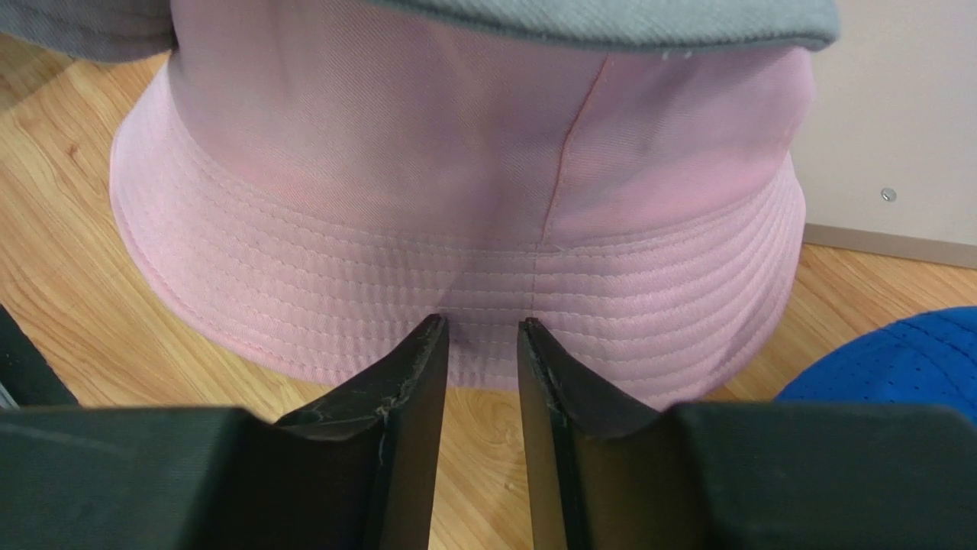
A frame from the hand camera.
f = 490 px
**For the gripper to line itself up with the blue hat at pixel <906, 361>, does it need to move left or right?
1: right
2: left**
1

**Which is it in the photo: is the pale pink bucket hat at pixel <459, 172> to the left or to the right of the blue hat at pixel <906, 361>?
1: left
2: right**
1

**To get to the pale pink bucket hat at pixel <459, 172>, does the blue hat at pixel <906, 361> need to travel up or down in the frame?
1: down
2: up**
2

